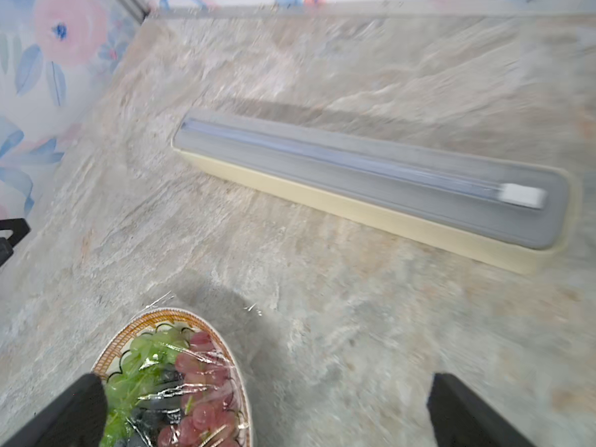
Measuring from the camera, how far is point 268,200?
1.237 feet

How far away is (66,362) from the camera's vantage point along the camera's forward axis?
0.413 meters

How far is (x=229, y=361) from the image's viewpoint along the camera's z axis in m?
0.292

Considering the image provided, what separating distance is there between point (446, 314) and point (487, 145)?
0.488 feet

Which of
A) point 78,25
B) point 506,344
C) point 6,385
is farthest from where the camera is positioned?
point 78,25

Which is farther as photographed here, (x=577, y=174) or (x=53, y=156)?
(x=53, y=156)

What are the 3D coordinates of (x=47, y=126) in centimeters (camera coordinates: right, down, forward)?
(-49.1, -17.6, 61.5)

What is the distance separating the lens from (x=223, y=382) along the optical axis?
0.290 meters

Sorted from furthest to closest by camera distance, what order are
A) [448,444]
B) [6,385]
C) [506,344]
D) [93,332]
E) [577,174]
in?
1. [6,385]
2. [93,332]
3. [577,174]
4. [506,344]
5. [448,444]

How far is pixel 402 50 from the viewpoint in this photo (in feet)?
1.251

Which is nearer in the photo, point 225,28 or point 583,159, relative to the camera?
point 583,159

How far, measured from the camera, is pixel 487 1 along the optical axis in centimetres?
36.5

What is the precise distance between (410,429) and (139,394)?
233 millimetres

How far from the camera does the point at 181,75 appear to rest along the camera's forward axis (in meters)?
0.522

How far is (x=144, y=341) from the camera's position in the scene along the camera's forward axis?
332mm

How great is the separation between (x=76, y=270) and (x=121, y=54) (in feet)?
1.536

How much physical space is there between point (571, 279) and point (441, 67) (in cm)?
21.9

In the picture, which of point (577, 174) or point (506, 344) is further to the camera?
point (577, 174)

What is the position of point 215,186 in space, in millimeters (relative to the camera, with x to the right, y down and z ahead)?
(-106, -44, 414)

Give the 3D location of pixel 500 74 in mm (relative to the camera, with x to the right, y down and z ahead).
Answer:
(193, -135, 332)

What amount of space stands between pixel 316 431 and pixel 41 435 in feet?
0.815

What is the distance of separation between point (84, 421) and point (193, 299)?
0.292m

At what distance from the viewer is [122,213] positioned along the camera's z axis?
462mm
